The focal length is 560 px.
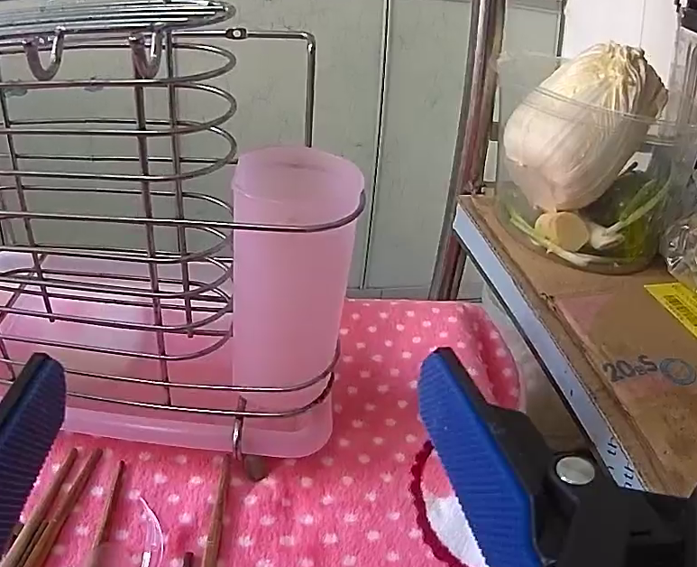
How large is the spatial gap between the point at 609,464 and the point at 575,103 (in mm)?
284

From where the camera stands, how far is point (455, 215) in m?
0.627

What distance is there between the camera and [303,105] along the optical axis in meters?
0.998

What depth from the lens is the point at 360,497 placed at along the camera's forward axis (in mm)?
299

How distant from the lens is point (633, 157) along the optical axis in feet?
1.504

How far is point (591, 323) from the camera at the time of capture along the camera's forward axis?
0.412 meters

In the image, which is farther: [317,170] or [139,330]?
[139,330]

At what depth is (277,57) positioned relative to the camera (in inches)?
37.04

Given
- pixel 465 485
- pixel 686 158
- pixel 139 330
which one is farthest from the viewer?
pixel 686 158

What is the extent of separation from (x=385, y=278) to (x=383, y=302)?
81.2cm

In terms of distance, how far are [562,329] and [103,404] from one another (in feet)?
1.089

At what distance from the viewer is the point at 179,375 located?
304mm

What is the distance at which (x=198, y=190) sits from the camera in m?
1.053

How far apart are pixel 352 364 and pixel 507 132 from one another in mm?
261

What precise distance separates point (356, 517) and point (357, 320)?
0.554 ft

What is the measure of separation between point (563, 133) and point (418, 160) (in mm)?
678

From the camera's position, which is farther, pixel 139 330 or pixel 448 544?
pixel 139 330

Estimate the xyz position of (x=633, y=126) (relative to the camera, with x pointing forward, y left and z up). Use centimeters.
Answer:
(44.7, -26.7, 13.0)

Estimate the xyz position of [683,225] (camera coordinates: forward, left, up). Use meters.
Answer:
(0.453, -0.319, 0.042)

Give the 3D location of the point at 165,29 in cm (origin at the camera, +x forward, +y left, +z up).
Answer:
(17.2, 6.2, 8.9)

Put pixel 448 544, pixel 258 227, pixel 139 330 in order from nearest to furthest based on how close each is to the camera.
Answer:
1. pixel 258 227
2. pixel 448 544
3. pixel 139 330

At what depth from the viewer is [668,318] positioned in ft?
1.377

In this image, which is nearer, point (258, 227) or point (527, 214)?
point (258, 227)
